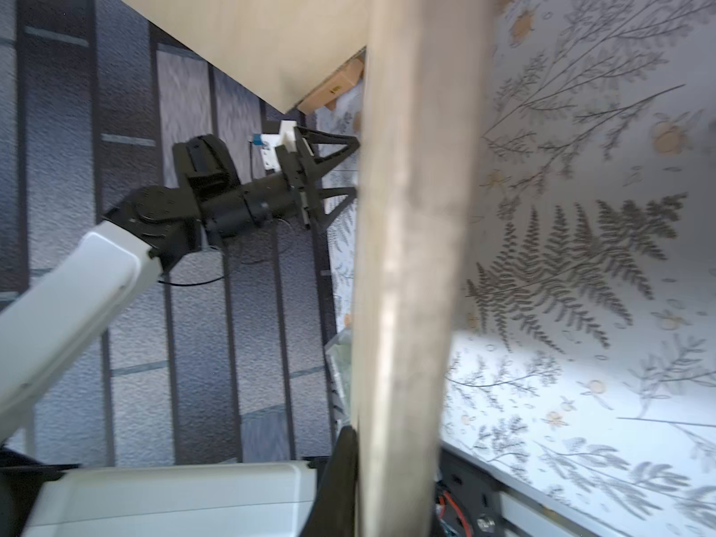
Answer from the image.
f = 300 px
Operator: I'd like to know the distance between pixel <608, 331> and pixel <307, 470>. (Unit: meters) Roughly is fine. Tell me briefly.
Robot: 0.26 m or so.
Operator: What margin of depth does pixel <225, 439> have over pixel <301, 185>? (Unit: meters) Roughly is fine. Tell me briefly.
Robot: Estimated 0.16 m.
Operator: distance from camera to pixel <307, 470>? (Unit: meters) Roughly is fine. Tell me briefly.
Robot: 0.28 m.
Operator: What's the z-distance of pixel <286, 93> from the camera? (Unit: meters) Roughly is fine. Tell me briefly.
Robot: About 0.51 m.
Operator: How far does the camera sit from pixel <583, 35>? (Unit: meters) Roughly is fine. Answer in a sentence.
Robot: It's roughly 0.18 m from the lens.
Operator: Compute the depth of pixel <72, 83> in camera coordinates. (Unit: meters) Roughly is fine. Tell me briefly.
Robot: 0.50 m from the camera.
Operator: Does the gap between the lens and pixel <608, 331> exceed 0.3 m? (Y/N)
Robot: N.
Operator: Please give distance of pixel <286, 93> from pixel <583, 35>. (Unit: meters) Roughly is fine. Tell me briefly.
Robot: 0.44 m or so.
